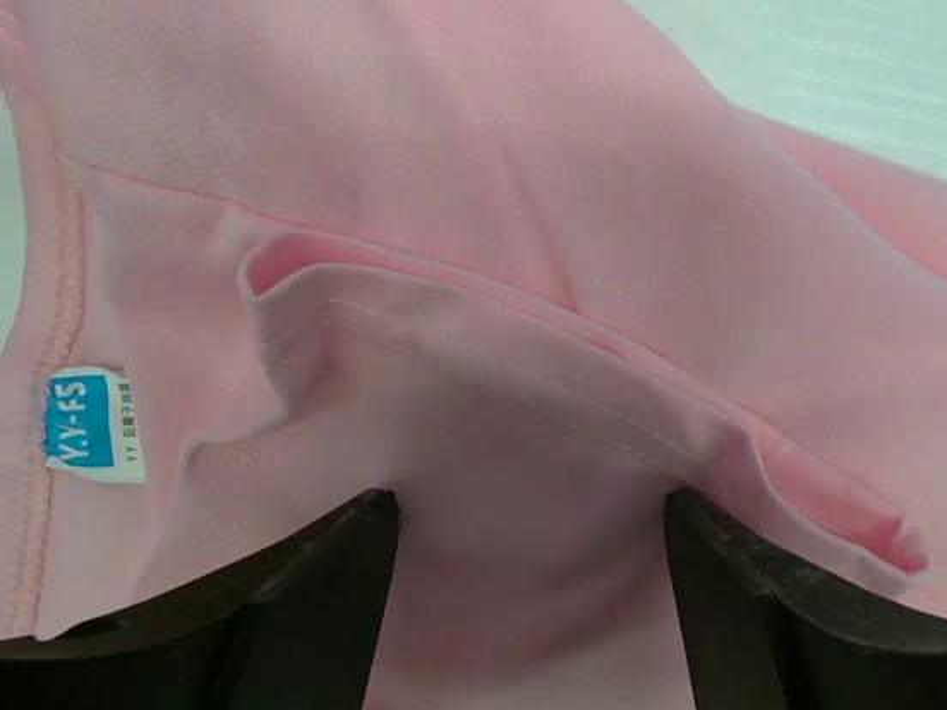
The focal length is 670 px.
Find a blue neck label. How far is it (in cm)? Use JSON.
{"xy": [95, 426], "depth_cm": 13.8}
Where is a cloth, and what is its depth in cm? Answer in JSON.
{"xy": [566, 292], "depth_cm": 13.3}
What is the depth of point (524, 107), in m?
0.125
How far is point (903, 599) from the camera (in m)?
0.149
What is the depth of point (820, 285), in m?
0.134
